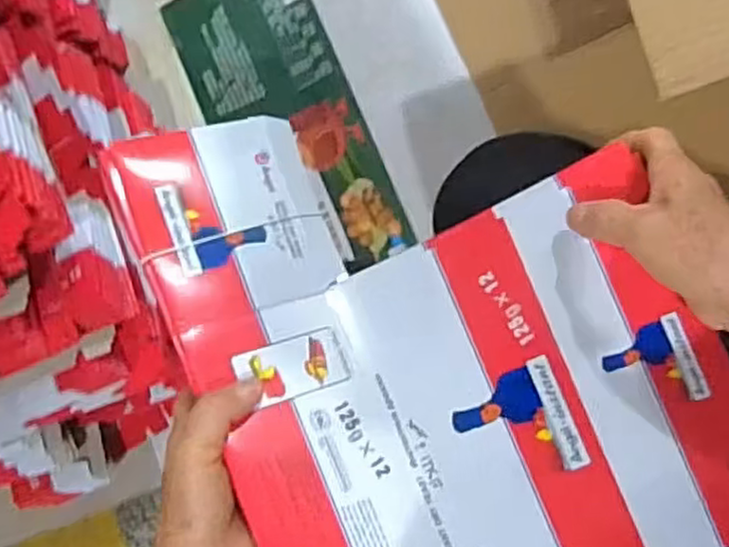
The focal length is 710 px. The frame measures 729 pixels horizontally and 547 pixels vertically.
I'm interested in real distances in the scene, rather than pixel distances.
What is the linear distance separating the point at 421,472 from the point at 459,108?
0.567 metres

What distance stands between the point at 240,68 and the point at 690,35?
0.593 m

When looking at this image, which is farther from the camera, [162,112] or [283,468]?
[162,112]

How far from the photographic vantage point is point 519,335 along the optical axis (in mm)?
425

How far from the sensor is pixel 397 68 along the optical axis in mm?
893

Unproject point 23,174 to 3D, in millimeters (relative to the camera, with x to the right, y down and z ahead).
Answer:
(-239, -65, 559)

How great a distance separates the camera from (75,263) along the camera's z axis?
2.025 ft

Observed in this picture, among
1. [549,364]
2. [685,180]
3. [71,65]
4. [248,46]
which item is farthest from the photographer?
[248,46]

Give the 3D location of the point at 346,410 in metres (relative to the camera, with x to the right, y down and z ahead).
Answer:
(-0.008, 0.083, 0.414)

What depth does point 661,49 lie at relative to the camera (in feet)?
1.655

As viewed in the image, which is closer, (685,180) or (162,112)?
(685,180)

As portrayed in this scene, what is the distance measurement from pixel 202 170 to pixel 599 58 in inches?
21.35

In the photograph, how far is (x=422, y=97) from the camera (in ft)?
2.903

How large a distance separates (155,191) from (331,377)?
0.475ft

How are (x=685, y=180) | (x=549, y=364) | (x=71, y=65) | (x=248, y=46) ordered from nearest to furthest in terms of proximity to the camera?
(x=685, y=180), (x=549, y=364), (x=71, y=65), (x=248, y=46)

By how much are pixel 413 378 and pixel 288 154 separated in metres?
0.161

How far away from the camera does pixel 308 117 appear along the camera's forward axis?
91.2 cm

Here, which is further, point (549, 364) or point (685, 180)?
point (549, 364)

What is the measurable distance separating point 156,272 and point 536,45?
59.1cm

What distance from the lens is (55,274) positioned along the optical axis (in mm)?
608

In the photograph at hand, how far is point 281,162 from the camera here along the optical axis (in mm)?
459

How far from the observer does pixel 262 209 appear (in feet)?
1.456

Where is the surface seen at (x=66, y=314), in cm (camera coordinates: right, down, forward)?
(-23.6, 3.9, 61.2)
